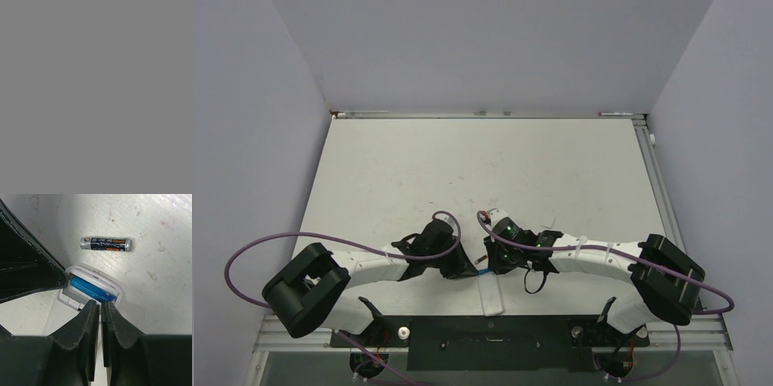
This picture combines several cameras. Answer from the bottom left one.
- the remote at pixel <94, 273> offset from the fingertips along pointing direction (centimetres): 3.2
